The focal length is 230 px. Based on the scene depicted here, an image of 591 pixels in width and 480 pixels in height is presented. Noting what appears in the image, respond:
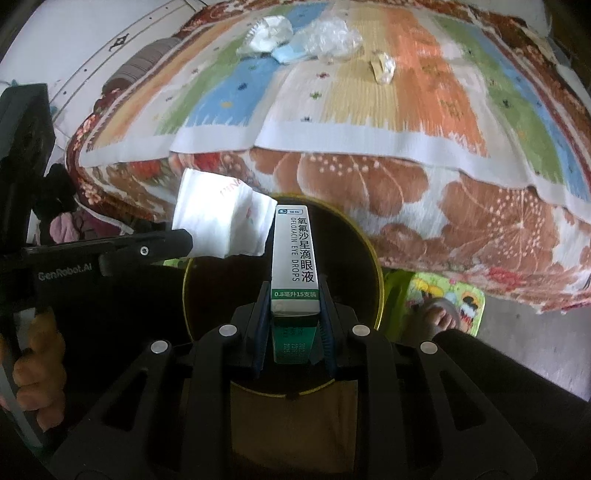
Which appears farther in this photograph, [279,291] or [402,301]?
[402,301]

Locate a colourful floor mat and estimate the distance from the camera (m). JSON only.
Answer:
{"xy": [447, 295], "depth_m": 0.407}

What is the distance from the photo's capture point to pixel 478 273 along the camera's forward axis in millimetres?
266

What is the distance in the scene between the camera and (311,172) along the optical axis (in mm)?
250

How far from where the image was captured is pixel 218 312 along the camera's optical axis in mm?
317

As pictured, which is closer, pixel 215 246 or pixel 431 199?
pixel 215 246

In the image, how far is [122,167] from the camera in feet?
1.21

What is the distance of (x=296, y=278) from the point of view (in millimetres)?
117

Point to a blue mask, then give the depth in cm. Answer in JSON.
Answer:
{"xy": [291, 55], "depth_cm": 32.5}

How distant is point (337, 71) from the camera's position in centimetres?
28.4

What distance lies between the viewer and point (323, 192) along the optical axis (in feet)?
0.86

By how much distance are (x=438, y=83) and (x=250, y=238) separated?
1.188 ft

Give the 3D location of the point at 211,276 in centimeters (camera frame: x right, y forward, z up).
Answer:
(-11.9, 31.5, -6.4)

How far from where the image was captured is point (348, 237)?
260mm

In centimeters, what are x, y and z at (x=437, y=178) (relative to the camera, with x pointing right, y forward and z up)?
(15.3, 20.0, 5.8)

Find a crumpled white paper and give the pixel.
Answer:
(267, 31)

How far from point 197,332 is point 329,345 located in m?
0.24

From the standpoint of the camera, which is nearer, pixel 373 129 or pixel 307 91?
pixel 373 129

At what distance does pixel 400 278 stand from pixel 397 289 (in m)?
0.03

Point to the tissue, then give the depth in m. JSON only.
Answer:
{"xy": [218, 221], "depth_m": 0.157}

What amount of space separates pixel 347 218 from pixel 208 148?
20.5 cm

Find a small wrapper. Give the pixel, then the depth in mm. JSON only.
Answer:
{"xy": [384, 68], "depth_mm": 233}
